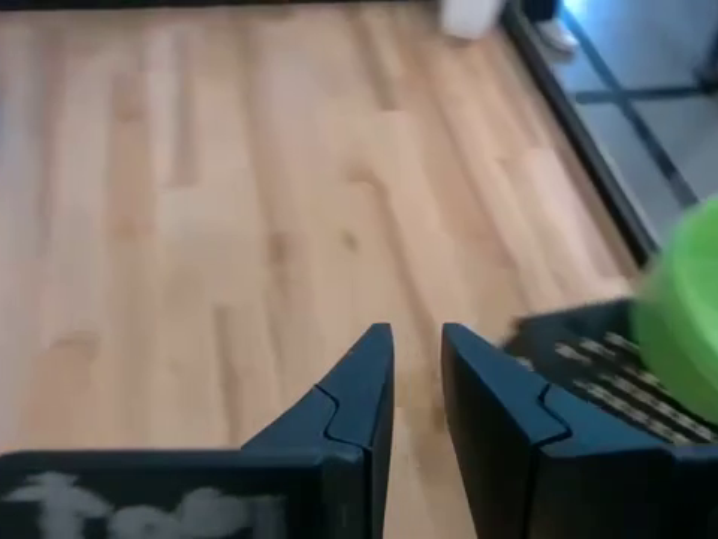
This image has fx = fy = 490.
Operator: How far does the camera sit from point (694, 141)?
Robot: 1830 mm.
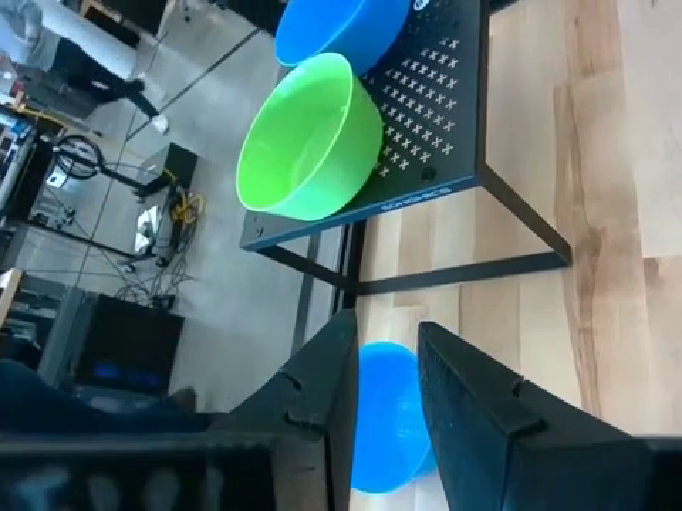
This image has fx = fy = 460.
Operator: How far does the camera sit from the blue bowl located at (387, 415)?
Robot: 416 mm.
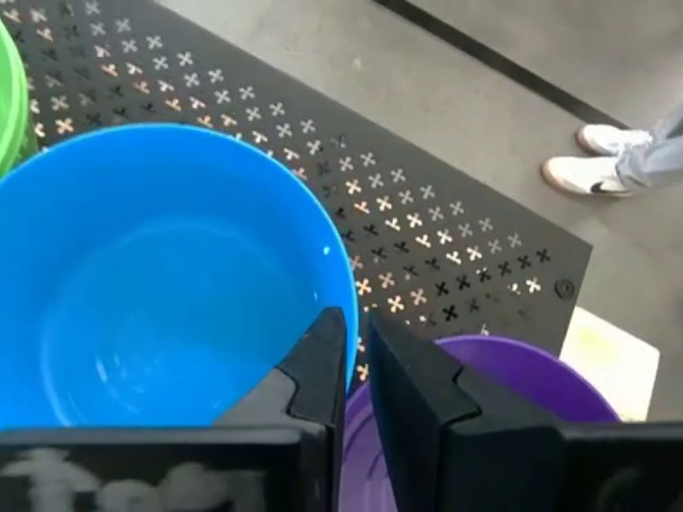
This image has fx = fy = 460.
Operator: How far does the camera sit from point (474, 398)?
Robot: 66 mm.
